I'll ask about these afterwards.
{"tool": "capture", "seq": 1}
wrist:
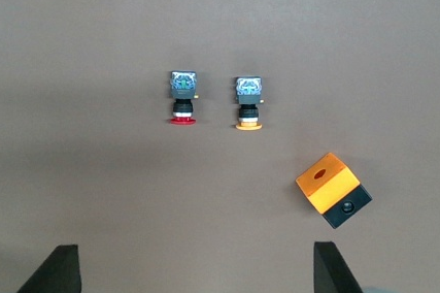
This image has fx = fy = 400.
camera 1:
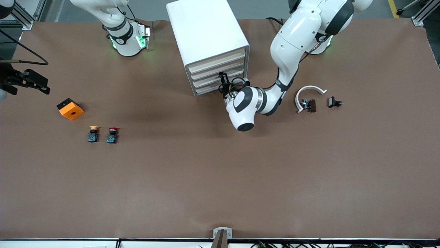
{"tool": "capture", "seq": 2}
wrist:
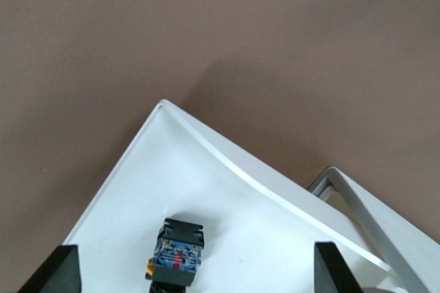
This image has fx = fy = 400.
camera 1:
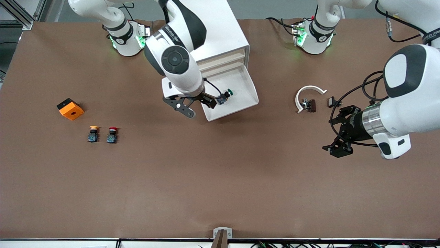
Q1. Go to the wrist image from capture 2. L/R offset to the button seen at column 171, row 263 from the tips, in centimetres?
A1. left: 2.7 cm

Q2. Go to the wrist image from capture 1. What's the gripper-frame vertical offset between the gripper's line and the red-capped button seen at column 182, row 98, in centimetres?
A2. up: 2.1 cm

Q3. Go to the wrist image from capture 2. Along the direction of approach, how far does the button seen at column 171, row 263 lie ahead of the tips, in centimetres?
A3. 13.1 cm

